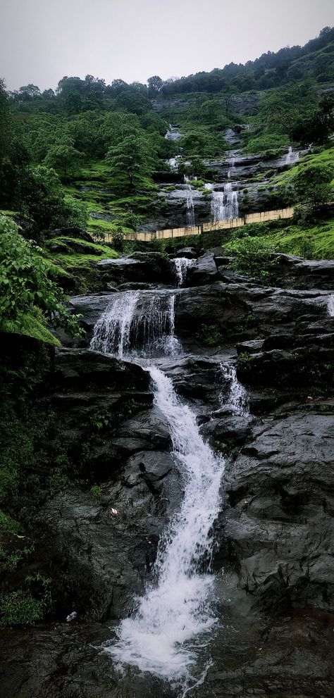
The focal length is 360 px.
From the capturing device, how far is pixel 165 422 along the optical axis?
9.23m

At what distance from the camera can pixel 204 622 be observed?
18.3ft

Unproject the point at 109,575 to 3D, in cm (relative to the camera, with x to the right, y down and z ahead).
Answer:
(-98, 384, 608)

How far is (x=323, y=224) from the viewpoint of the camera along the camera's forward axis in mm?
25438

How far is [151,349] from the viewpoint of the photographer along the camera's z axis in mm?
14773

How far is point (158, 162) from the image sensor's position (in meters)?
50.4

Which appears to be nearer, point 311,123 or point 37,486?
point 37,486

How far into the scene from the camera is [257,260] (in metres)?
18.4

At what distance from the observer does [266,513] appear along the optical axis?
684cm

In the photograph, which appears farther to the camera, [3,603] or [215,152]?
[215,152]

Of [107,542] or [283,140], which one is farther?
[283,140]

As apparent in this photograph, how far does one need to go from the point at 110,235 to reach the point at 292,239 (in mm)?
14182

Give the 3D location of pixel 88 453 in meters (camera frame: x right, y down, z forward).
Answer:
(-1.80, 2.41, 8.21)

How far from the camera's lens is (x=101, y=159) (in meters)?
49.8

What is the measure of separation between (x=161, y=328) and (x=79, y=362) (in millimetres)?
6214

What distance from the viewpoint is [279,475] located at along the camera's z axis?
7.36 metres

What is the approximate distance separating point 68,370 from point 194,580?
5529mm

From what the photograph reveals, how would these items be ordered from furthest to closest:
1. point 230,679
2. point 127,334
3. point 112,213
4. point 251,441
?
point 112,213
point 127,334
point 251,441
point 230,679

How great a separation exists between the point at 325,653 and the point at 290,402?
592 cm

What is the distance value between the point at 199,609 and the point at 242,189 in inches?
1551

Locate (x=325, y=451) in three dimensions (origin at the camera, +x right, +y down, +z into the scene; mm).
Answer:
(3382, 2200, 7648)

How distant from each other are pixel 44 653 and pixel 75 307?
12.2 meters

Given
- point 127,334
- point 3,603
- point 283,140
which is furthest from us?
point 283,140
